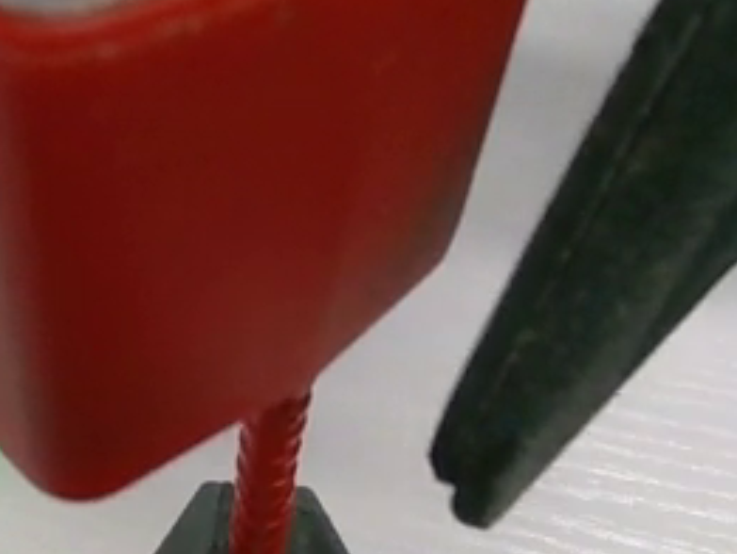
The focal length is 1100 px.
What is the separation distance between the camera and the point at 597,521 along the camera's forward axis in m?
0.265

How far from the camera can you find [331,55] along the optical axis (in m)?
0.065

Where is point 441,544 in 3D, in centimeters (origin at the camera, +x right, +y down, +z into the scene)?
(1.7, 6.3, 25.8)

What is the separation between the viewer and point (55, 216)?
0.061 m

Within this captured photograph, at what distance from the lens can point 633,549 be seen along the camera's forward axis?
0.262 metres

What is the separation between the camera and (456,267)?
0.973 feet

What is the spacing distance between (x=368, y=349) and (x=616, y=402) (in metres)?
0.064

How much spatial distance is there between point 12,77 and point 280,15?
0.015m

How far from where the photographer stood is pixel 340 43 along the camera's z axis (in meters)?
0.065

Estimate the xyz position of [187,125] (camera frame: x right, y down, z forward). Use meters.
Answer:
(-0.010, -0.008, 0.061)

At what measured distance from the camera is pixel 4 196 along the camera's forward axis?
0.196 ft

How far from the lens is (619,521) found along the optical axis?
0.870ft

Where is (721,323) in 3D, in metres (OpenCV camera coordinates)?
(0.092, 0.013, 0.296)

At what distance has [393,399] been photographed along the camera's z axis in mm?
275
